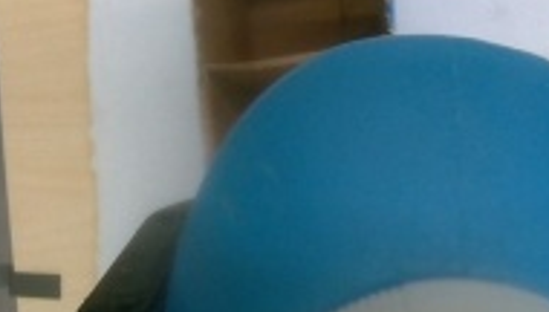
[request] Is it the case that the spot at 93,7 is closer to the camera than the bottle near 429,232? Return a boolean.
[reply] False
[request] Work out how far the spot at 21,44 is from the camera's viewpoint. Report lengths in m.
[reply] About 0.53 metres
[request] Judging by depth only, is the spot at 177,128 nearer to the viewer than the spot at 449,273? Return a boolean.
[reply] False
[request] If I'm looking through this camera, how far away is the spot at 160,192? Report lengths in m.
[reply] About 0.50 metres
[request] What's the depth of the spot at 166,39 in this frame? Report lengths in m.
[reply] About 0.50 metres
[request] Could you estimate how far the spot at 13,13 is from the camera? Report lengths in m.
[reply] About 0.53 metres
